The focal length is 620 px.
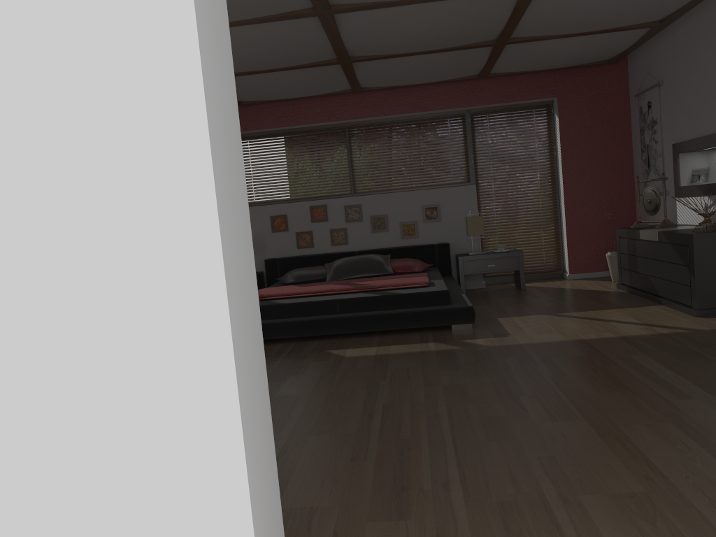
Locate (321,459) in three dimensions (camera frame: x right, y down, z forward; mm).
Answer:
(-146, 773, 2515)

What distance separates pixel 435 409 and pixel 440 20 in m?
2.95

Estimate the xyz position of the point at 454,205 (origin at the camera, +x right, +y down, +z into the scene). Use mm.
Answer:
(1122, -725, 7186)

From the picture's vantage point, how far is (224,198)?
105cm

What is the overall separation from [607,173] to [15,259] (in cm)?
706

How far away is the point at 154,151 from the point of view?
39.6 inches

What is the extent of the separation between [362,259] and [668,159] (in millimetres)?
3214

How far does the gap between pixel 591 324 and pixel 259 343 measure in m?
3.96

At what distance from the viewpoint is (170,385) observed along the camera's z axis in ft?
3.41

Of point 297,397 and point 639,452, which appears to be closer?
point 639,452

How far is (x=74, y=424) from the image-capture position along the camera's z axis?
1060 mm

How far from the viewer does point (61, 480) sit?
42.2 inches

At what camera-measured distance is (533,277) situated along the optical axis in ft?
24.6

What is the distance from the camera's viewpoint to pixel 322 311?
508 cm

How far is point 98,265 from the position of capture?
1031 mm

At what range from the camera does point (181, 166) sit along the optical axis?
1.01m

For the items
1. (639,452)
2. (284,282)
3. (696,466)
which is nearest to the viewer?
(696,466)

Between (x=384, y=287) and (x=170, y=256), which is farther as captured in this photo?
(x=384, y=287)

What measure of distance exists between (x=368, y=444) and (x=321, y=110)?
5.38 meters

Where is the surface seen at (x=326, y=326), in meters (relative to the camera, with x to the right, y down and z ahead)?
(-0.25, 0.46, 4.93)

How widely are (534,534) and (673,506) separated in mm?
456

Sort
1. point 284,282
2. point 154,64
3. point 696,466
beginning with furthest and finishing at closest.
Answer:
point 284,282 → point 696,466 → point 154,64

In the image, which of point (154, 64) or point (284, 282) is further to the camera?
point (284, 282)
